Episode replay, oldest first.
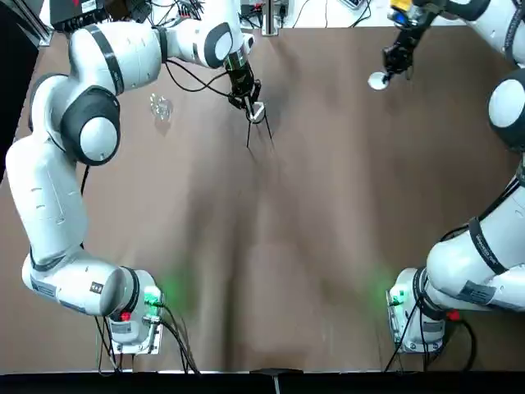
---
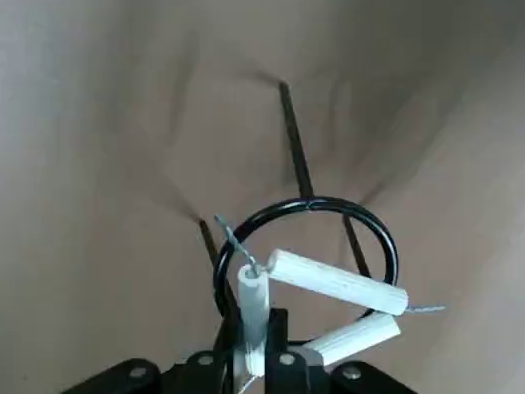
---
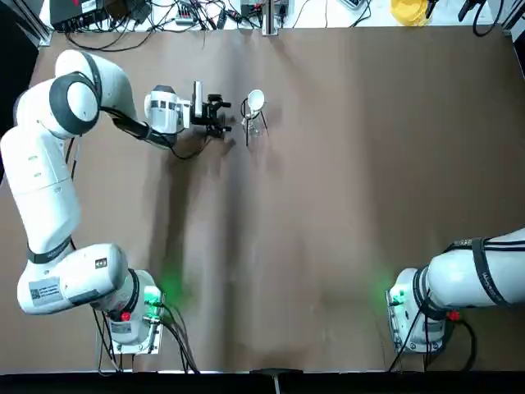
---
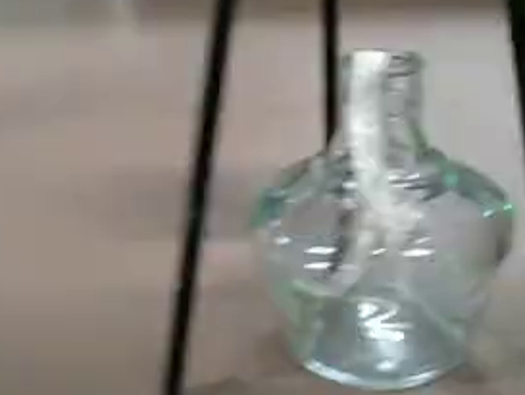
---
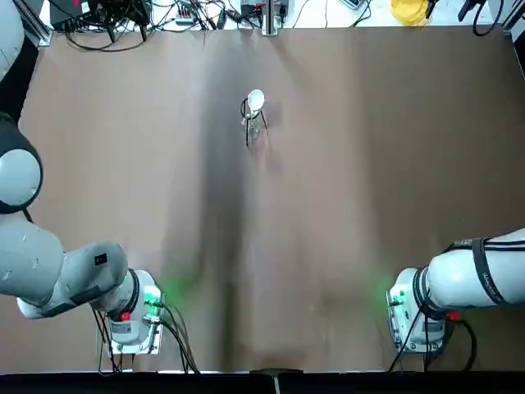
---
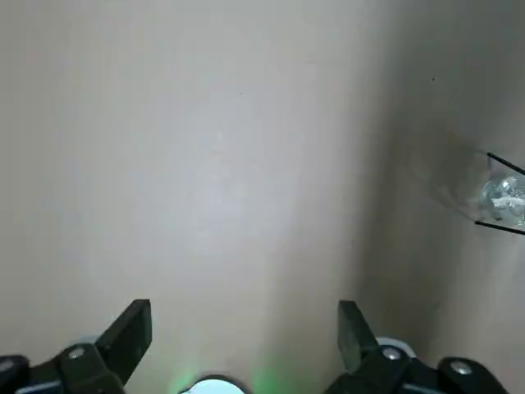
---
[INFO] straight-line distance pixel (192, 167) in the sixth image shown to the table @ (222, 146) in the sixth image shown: 6.8 cm
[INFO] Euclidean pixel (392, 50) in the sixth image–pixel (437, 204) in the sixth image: 26.1 cm
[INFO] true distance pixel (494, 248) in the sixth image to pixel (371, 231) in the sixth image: 21.0 cm
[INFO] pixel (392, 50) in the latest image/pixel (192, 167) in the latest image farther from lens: pixel (192, 167) in the latest image
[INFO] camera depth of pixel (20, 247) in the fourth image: 30.7 cm
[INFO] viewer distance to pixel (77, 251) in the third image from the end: 30.2 cm
